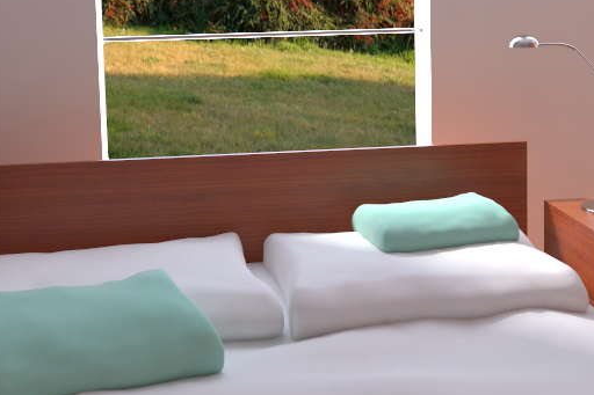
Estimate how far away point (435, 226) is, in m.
2.30
